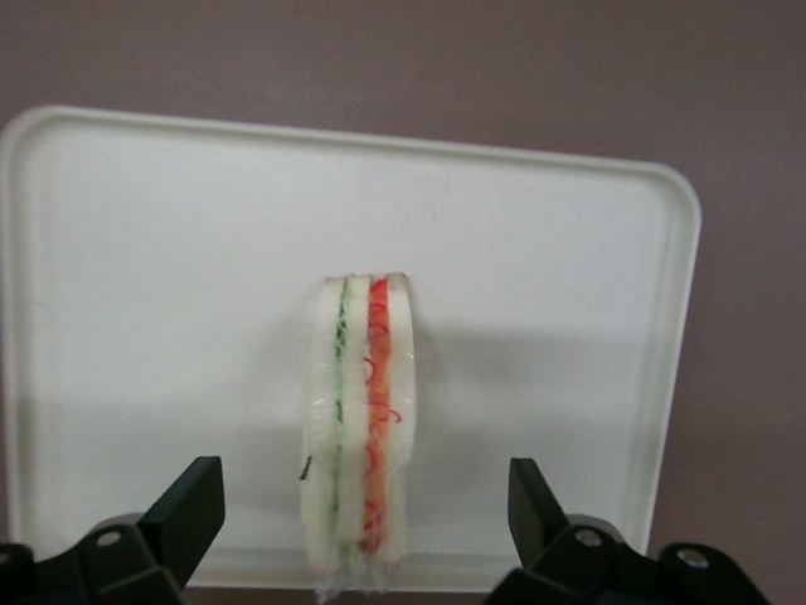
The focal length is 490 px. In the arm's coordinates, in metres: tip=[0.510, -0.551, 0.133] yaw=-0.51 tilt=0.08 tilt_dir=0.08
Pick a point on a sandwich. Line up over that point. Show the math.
Sandwich: pixel (359, 435)
Going straight down, the gripper lands at: (370, 396)
Error right in the image ≈ -0.005 m
Error up in the image ≈ -0.017 m
Image right, in the arm's axes = (cos(yaw), sin(yaw)) = (cos(-0.51), sin(-0.51)) = (0.873, -0.488)
Image up, in the arm's axes = (-sin(yaw), cos(yaw)) = (0.488, 0.873)
Move = error right * image right + error up * image up = -0.005 * (0.873, -0.488) + (-0.017) * (0.488, 0.873) = (-0.013, -0.012) m
Target = tip + move = (0.510, -0.551) + (-0.013, -0.012) = (0.497, -0.563) m
Length of the move = sqrt((-0.013)^2 + (-0.012)^2) = 0.018 m
Lined up to begin with (within 0.02 m)? 0.018 < 0.02, so yes
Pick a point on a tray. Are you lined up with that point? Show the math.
Tray: pixel (150, 279)
Going straight down, the gripper lands at: (370, 396)
Error right in the image ≈ -0.122 m
Error up in the image ≈ 0.058 m
Image right, in the arm's axes = (cos(yaw), sin(yaw)) = (cos(-0.51), sin(-0.51)) = (0.873, -0.488)
Image up, in the arm's axes = (-sin(yaw), cos(yaw)) = (0.488, 0.873)
Move = error right * image right + error up * image up = -0.122 * (0.873, -0.488) + 0.058 * (0.488, 0.873) = (-0.078, 0.110) m
Target = tip + move = (0.510, -0.551) + (-0.078, 0.110) = (0.432, -0.441) m
Length of the move = sqrt((-0.078)^2 + 0.110^2) = 0.135 m
Lined up (within 0.02 m)? 0.135 >= 0.02, so no
